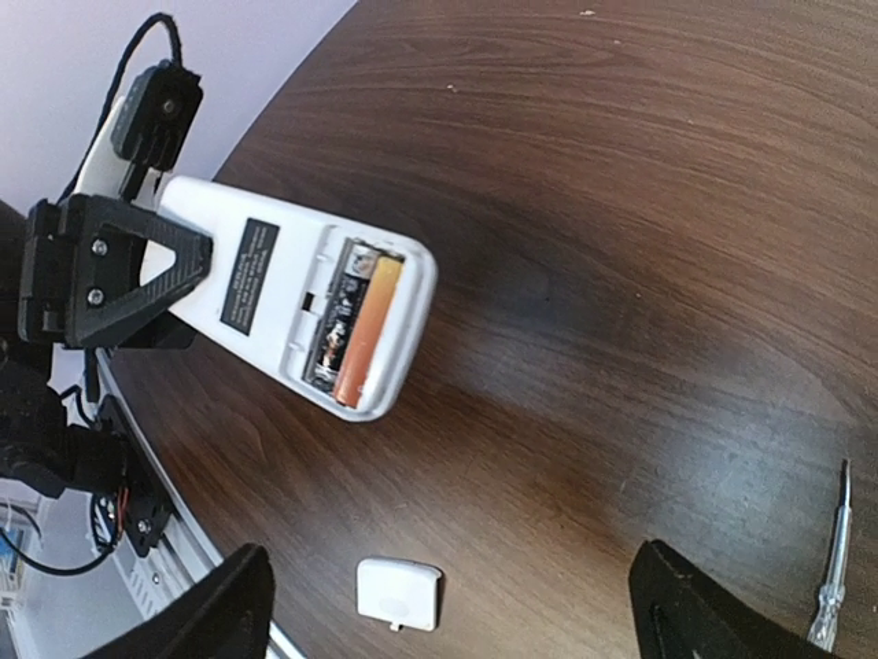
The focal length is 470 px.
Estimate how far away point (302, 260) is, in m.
0.135
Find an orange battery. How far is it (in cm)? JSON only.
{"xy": [388, 271], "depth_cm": 12.6}
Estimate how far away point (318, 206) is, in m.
0.371
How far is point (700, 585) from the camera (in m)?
0.068
